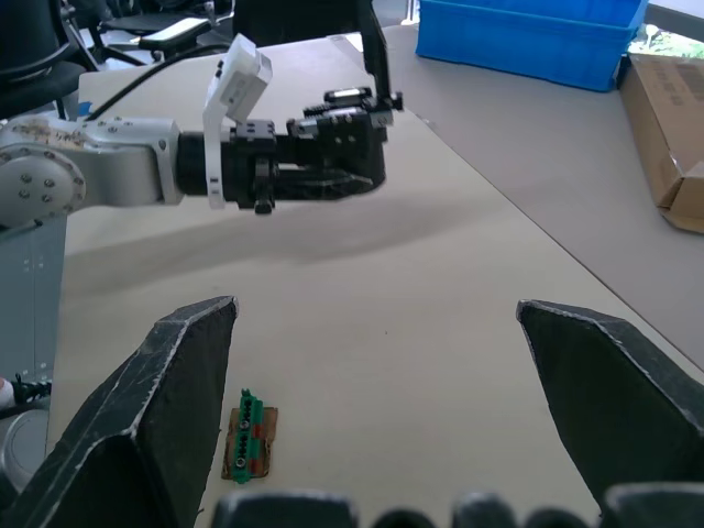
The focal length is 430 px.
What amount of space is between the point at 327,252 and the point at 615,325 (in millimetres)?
292

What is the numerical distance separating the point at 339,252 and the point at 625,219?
260mm

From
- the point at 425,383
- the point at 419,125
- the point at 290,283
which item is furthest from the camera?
the point at 419,125

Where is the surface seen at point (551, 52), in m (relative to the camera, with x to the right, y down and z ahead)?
(0.265, -0.279, 0.572)

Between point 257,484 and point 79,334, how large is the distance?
0.17 meters

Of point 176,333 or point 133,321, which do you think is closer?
point 176,333

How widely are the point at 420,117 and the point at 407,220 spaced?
20.4 cm

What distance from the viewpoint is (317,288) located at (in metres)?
0.33

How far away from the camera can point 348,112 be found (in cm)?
28.8

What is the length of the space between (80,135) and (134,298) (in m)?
0.12

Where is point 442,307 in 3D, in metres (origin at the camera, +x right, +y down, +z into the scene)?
(0.065, 0.034, 0.315)

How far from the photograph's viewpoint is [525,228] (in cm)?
37.7

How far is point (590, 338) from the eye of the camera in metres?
0.08

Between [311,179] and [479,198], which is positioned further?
[479,198]

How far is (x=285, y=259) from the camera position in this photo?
354 millimetres

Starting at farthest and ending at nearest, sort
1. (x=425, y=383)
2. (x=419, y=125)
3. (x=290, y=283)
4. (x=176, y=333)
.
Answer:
(x=419, y=125)
(x=290, y=283)
(x=425, y=383)
(x=176, y=333)

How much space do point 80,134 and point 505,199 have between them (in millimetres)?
346

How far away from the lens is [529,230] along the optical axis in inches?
14.76

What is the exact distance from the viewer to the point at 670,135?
0.41 metres

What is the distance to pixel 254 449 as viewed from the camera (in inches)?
9.34

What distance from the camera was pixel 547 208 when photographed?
39.8 cm

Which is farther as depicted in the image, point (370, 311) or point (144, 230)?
point (144, 230)

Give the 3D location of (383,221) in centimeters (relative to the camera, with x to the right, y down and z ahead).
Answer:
(2.7, -3.5, 38.5)
